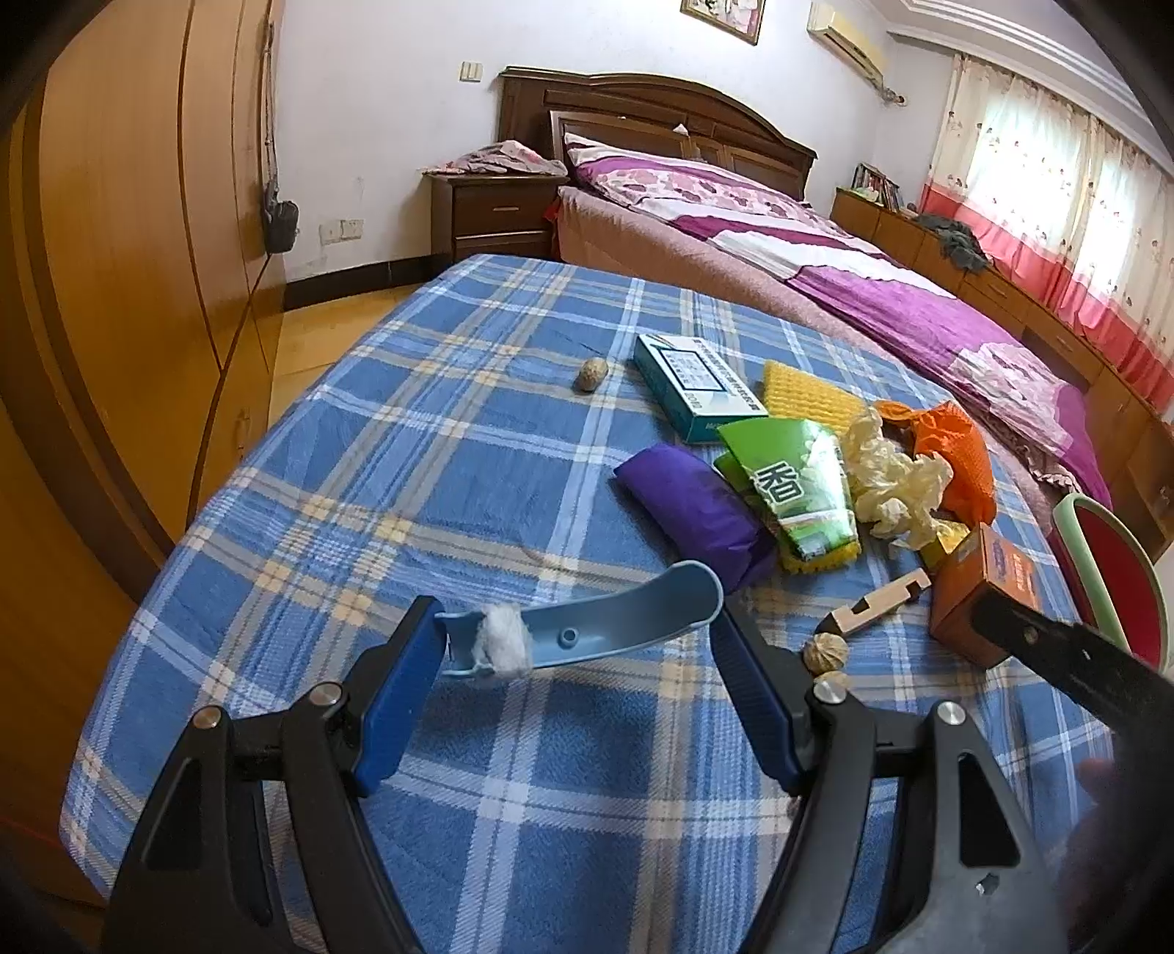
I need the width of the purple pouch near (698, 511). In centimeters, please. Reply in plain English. The purple pouch near (698, 511) is roughly 3.1cm across.
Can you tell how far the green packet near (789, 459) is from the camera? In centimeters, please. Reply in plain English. The range from the camera to the green packet near (789, 459) is 16.0cm.
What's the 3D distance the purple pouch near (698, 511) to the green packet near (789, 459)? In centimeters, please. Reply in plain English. Going straight from the purple pouch near (698, 511) to the green packet near (789, 459) covers 4.1cm.
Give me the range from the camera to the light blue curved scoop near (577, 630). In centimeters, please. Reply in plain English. The z-distance from the camera to the light blue curved scoop near (577, 630) is 11.9cm.
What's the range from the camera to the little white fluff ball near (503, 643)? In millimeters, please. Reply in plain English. From the viewpoint of this photo, the little white fluff ball near (503, 643) is 106mm away.
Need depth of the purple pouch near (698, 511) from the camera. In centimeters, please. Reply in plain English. The distance from the camera to the purple pouch near (698, 511) is 16.9cm.
